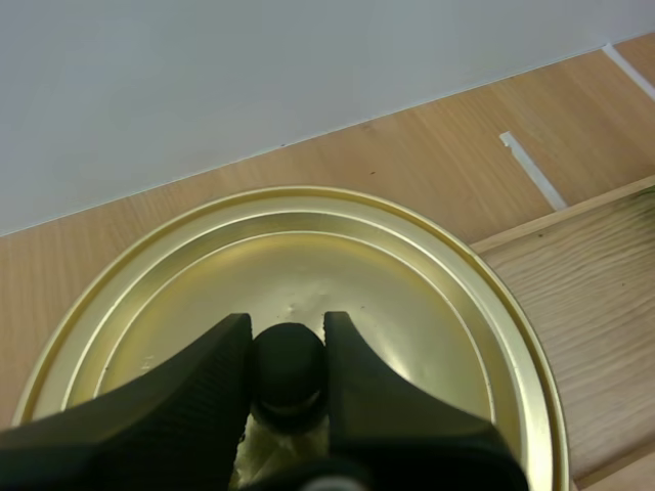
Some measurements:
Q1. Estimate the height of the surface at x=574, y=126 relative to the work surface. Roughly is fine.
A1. Its height is 0 mm.

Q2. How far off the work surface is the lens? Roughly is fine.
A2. It's 265 mm up.

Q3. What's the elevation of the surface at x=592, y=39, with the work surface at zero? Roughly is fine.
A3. Its height is 18 mm.

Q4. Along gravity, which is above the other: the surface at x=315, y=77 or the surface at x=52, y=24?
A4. It's the surface at x=52, y=24.

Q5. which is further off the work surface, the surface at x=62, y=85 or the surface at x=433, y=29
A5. The surface at x=62, y=85 is higher.

